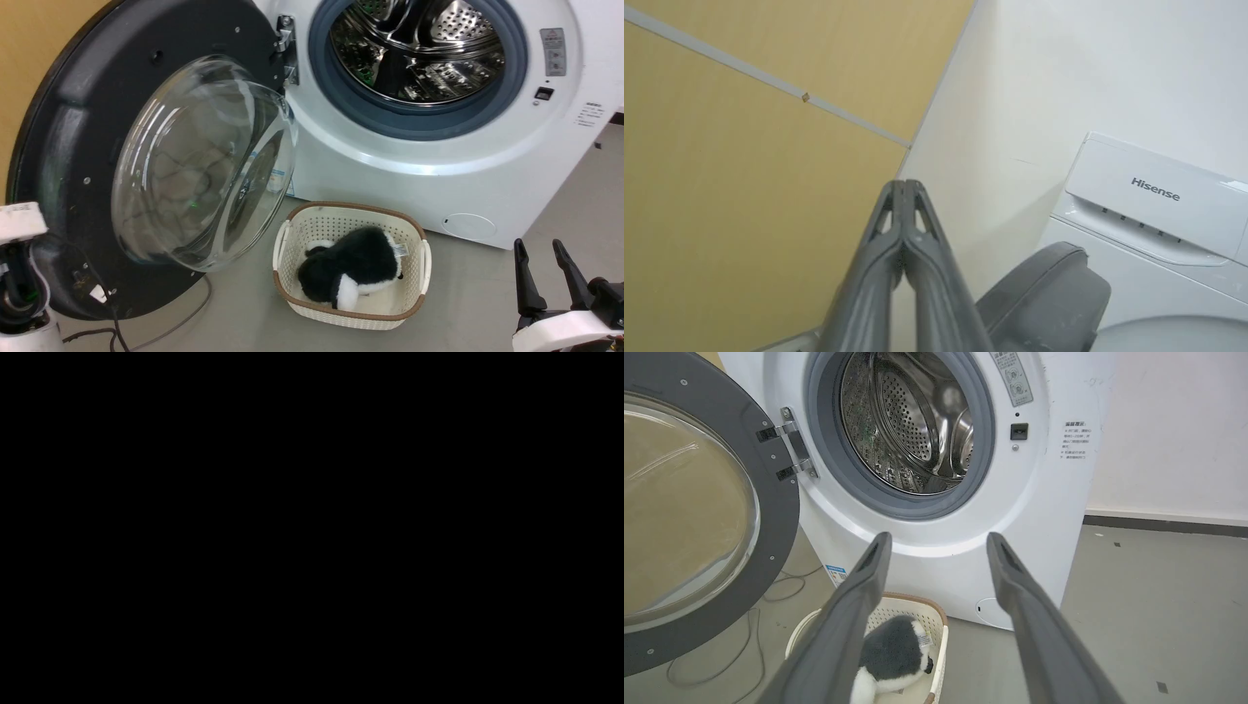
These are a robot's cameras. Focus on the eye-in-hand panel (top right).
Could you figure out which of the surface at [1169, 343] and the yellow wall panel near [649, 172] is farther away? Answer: The yellow wall panel near [649, 172] sits farther back.
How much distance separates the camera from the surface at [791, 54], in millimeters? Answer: Depth: 644 millimeters.
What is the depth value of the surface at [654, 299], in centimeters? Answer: Depth: 59.4 centimeters.
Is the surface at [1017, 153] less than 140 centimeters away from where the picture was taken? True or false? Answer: true
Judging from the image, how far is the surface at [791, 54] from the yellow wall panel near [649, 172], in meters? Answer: My estimate is 0.334 meters.
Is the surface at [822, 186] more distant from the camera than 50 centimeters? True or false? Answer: true
